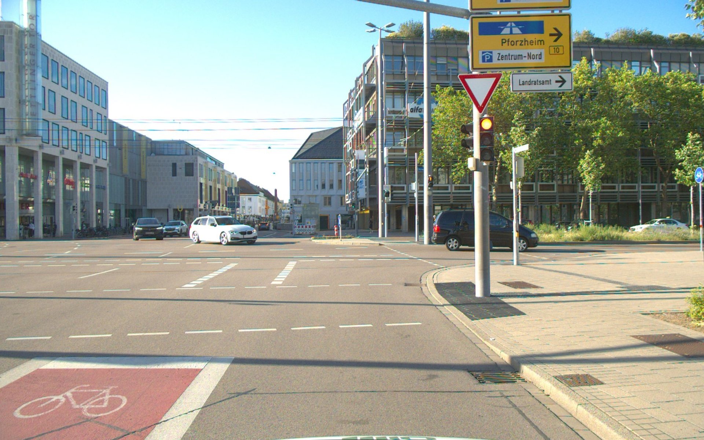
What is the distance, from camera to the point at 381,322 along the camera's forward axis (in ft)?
28.5

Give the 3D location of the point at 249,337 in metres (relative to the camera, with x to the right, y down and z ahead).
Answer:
(-1.37, 1.46, 7.49)

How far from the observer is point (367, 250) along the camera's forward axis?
997 inches

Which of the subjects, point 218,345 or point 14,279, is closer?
point 218,345

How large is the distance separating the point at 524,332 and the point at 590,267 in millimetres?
10067

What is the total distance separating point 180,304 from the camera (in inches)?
401

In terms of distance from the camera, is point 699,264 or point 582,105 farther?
point 582,105

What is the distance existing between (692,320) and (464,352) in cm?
364

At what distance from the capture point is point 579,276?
46.7 feet

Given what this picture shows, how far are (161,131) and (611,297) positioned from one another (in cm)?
3102

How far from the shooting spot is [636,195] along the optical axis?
227 feet

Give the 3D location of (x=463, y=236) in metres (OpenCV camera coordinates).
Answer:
(4.55, 0.81, 25.50)

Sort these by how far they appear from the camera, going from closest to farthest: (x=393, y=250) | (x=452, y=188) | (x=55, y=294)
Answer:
(x=55, y=294), (x=393, y=250), (x=452, y=188)

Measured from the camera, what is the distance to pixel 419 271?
16.5 metres

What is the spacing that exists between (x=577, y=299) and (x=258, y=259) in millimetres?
13119

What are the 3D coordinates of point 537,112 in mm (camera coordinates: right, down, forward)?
(20524, -11345, 67510)

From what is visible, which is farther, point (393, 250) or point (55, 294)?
point (393, 250)

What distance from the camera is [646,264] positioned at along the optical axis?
56.4 ft

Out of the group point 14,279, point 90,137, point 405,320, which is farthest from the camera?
point 90,137

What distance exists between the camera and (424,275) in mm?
15394

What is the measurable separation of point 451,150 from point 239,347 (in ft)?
176

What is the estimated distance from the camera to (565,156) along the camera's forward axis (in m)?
56.6

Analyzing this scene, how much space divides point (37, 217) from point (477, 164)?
48.5m
